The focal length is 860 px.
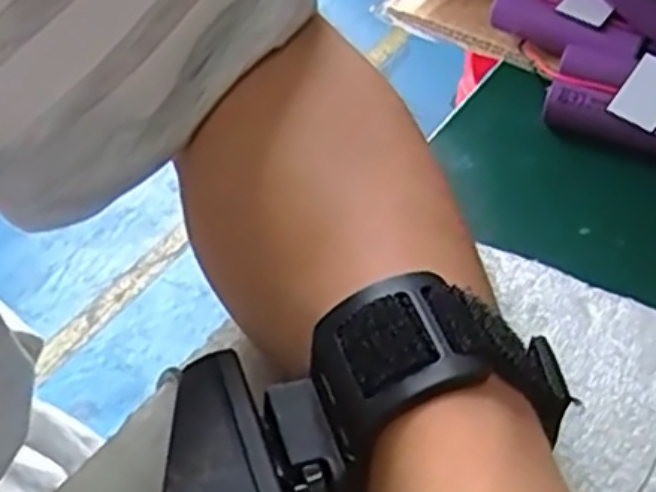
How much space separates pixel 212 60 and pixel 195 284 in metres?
1.06

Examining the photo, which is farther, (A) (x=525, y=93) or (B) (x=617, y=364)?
(A) (x=525, y=93)

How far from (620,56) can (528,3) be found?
0.05 meters

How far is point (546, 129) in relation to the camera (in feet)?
1.12

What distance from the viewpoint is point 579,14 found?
34.8 cm

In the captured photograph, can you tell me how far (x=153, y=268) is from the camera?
1.34 meters

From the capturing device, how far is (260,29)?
0.27 m

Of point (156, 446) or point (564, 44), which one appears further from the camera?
point (564, 44)

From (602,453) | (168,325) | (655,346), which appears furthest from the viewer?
(168,325)

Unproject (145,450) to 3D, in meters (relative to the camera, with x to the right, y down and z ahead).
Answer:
(-0.049, 0.056, 0.246)

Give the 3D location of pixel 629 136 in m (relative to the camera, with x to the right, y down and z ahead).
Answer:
(0.117, -0.043, 0.322)

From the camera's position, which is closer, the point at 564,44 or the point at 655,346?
the point at 655,346

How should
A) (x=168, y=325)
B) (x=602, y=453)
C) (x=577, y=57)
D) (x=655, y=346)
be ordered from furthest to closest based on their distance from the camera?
1. (x=168, y=325)
2. (x=577, y=57)
3. (x=655, y=346)
4. (x=602, y=453)

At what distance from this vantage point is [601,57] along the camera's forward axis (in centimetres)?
33.9

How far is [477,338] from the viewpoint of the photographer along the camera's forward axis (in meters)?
0.18

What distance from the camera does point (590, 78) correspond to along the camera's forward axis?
1.114ft

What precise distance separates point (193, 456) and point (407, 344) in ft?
0.19

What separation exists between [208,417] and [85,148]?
0.10 metres

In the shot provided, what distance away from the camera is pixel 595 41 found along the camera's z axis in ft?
1.12

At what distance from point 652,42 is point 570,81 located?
1.50 inches

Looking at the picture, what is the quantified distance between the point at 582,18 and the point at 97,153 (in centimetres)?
19.9

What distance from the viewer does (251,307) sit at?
243 millimetres

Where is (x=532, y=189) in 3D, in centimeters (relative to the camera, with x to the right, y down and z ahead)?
(8.9, -2.5, 36.5)
